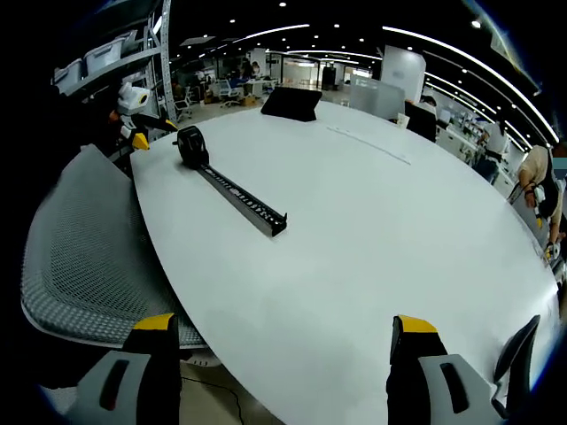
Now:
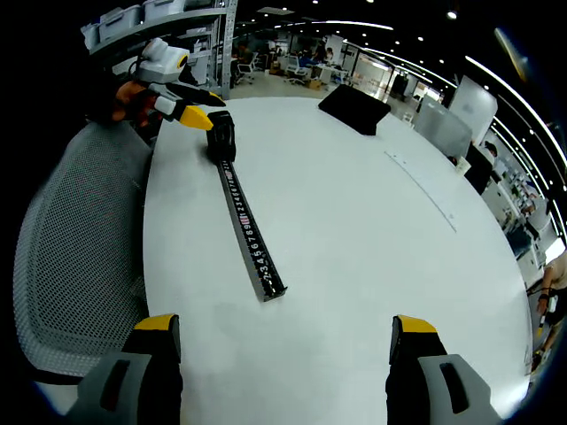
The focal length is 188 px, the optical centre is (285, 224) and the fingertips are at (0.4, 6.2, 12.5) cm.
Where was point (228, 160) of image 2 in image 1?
[204, 163]
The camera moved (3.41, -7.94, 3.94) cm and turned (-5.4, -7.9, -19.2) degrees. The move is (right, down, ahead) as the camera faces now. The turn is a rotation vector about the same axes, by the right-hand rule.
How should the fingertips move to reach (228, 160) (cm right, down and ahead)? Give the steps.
Match in image 1: (204, 163)
Lens distortion: too large to triangulate
Depth ≈ 29.5 cm
Right of the camera ≈ -9.7 cm
Down from the camera ≈ -10.8 cm
From the fingertips = (right, down, depth) − fingertips = (-9.7, -10.8, 29.5) − (0.4, 6.2, 12.5) = (-10.1, -17.0, 17.0) cm
Between the fingers? no
